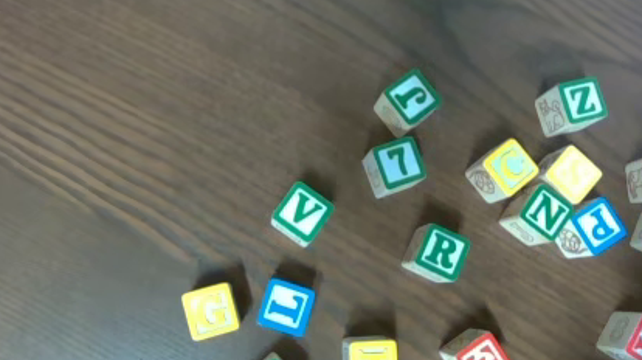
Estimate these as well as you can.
Horizontally in the image, the animal-picture cube at (x=408, y=101) is, relative to the yellow cube at (x=210, y=303), to the right.
The side of the image the animal-picture cube at (x=408, y=101) must move toward to reach the blue-faced cube at (x=289, y=300) is the left.
Looking at the image, the animal-picture cube at (x=408, y=101) is positioned relative to the yellow cube at (x=210, y=303) in this vertical direction: up.
The answer for where the blue-faced cube at (x=289, y=300) is vertically in the image relative to the animal-picture cube at (x=408, y=101) is down.
